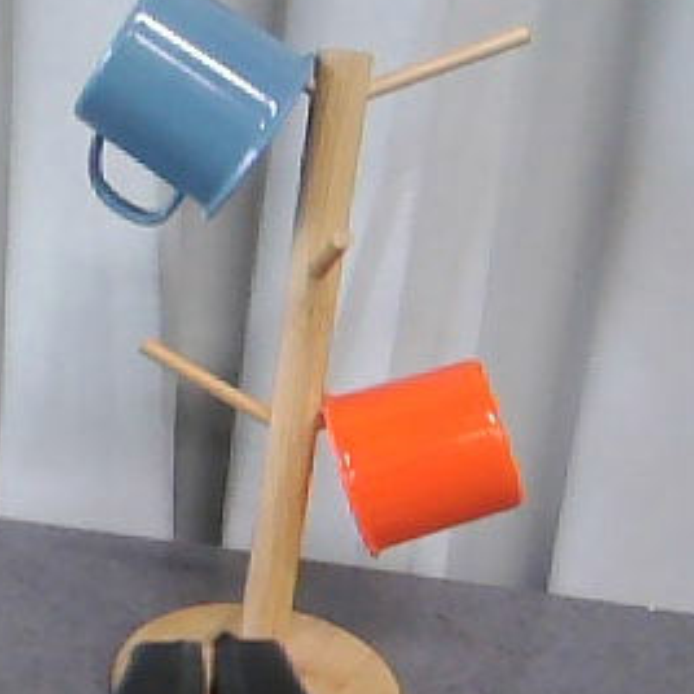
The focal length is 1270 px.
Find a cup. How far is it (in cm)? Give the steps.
Location: (195, 86)
Edges: (98, 63), (255, 159)
Span in the image = √((255 − 98)² + (159 − 63)²) = 184 px
Real span ≈ 6.8 cm
Distance from the camera = focal length × real span ÷ span in the image = 1270 × 6.8 ÷ 184 = 46.9 cm
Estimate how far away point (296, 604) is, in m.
0.665
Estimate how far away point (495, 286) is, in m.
0.656
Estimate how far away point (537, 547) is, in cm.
71.2
